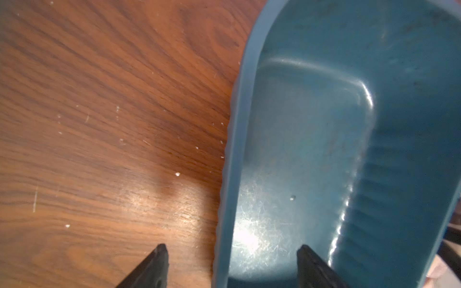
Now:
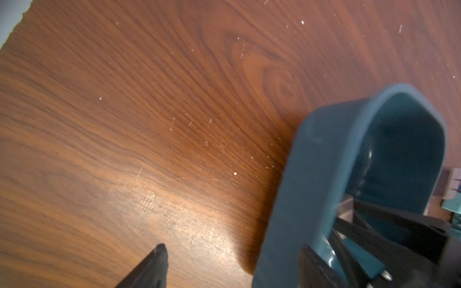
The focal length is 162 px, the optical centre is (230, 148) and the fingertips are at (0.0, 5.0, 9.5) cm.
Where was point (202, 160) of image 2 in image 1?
[122, 166]
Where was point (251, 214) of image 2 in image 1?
[214, 220]
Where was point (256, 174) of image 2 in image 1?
[208, 169]
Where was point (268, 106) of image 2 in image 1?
[203, 68]
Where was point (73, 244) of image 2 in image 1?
out of view
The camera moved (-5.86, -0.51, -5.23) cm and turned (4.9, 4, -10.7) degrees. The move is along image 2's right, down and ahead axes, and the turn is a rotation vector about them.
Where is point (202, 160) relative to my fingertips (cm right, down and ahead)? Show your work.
Match in image 1: (122, 166)
Lens distortion: small
With the camera's turn undone = (122, 166) rotated by (-4.9, -4, 10.7) degrees = (101, 159)
Disparity in x = 101 - 202 = -101 px
Pixels from centre = 101 - 230 = -129 px
Depth = (focal length * move right - pixels from centre * move ahead) / disparity = (162 * (-5.86) - (-129) * (-5.23)) / (-101) = (-949.32 - 674.67) / (-101) = -1623.99 / (-101) = 16.1 cm
Right of the camera = (x - centre x) * depth / focal length = (202 - 230) * 16.1 / 162 = -2.8 cm
Down from the camera = (y - centre y) * depth / focal length = (160 - 148) * 16.1 / 162 = 1.2 cm
Offset = (right, down, depth) - fingertips = (-2.8, 1.2, 16.1) - (0.0, 5.0, 9.5) = (-2.8, -3.8, 6.6) cm
Would closing now pinch that exact spot? no
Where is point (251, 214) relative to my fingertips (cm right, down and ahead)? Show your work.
Match in image 1: (214, 220)
Lens distortion: small
With the camera's turn undone = (214, 220) rotated by (-4.9, -4, 10.7) degrees = (186, 233)
Disparity in x = 186 - 251 = -65 px
Pixels from centre = 186 - 230 = -44 px
Depth = (focal length * move right - pixels from centre * move ahead) / disparity = (162 * (-5.86) - (-44) * (-5.23)) / (-65) = (-949.32 - 230.12) / (-65) = -1179.44 / (-65) = 18.1 cm
Right of the camera ~ 2.4 cm
Down from the camera ~ 7.0 cm
Offset = (right, down, depth) - fingertips = (2.4, 7.0, 18.1) - (0.0, 5.0, 9.5) = (2.4, 2.0, 8.6) cm
Would closing now pinch that exact spot? no
